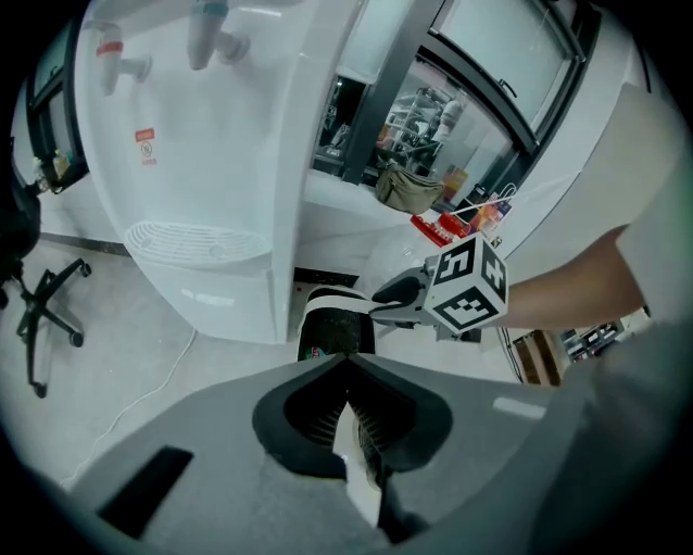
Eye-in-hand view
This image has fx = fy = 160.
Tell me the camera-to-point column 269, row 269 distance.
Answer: ~217mm
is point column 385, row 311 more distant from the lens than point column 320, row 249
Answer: no
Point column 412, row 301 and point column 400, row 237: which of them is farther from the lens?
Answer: point column 400, row 237
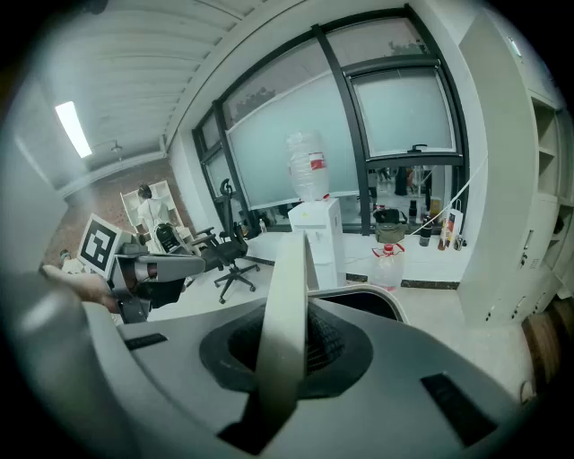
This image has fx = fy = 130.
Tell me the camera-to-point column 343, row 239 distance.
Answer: ~1324mm
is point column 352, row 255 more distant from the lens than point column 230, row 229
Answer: no
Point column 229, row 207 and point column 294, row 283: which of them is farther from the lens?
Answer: point column 229, row 207
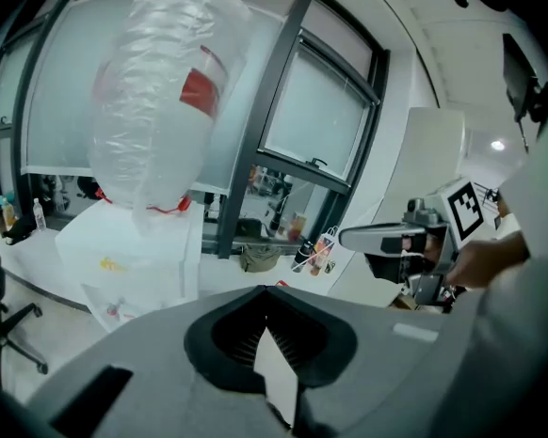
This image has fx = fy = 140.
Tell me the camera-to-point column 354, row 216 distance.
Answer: ~1134mm
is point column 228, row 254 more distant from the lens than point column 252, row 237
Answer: no
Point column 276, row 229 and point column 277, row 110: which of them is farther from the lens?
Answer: point column 276, row 229
